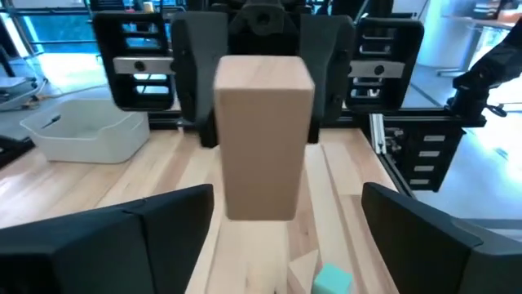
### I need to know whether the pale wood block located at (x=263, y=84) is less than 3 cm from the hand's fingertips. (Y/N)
N.

